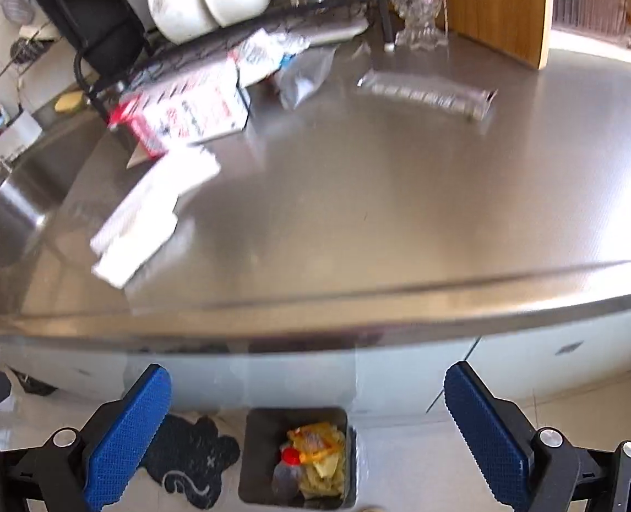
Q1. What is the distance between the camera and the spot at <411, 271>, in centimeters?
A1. 18.8

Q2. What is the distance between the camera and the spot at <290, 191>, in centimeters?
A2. 24.6

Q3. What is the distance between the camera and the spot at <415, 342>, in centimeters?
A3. 18.6

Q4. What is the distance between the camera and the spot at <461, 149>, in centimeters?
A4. 23.2

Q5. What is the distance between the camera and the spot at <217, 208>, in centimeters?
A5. 25.6

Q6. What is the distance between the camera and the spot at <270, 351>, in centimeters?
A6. 20.6

